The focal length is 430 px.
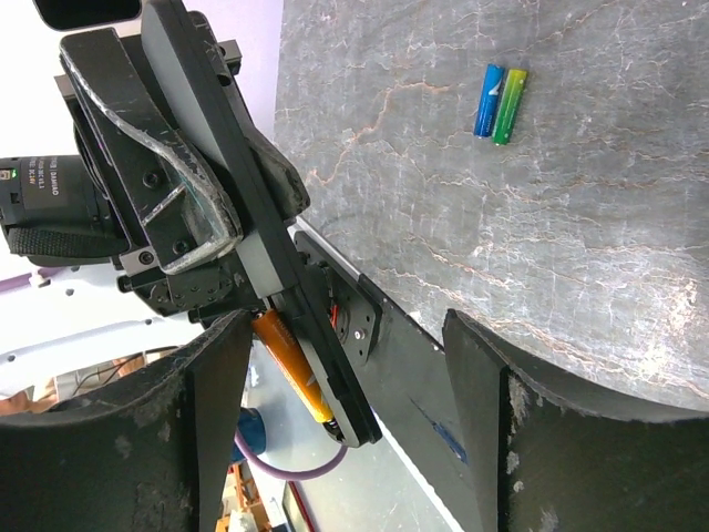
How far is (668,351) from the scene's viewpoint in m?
0.200

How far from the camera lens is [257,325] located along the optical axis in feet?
0.475

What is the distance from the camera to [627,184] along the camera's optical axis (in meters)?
0.209

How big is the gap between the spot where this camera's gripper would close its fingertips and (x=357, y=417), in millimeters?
33

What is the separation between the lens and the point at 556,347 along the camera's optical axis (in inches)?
9.89

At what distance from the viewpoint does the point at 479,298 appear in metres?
0.301

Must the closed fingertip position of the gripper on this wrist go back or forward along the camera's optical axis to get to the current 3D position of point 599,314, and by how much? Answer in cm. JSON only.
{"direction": "forward", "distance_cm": 7.8}

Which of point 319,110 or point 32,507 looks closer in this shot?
point 32,507

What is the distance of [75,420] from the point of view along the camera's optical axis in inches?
2.40

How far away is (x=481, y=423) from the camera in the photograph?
0.352 feet

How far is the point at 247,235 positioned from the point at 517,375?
3.39 inches

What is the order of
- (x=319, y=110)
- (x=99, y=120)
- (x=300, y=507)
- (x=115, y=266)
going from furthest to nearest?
(x=300, y=507) > (x=319, y=110) > (x=115, y=266) > (x=99, y=120)

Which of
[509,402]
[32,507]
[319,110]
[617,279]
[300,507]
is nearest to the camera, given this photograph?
[32,507]

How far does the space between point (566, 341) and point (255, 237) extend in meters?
0.197

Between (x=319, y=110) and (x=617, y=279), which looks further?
(x=319, y=110)

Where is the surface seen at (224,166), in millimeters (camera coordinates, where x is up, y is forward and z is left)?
(29, 127, 38)

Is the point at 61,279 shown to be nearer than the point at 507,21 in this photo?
No

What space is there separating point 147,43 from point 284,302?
93mm

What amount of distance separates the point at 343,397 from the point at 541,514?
0.066 m

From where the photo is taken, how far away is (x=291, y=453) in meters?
0.658

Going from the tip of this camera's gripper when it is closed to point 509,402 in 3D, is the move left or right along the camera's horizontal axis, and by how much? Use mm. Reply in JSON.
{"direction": "right", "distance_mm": 34}

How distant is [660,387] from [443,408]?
16.4 centimetres

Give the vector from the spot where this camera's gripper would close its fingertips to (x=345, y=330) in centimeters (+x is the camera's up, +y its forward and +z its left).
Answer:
(-4.9, 30.3, 0.5)

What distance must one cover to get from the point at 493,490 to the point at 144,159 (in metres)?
0.170

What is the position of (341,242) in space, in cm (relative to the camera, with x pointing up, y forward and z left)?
(2.6, 46.8, 1.2)

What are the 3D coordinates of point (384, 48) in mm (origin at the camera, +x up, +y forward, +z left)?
(188, 371, -28)

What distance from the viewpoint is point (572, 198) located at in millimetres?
235
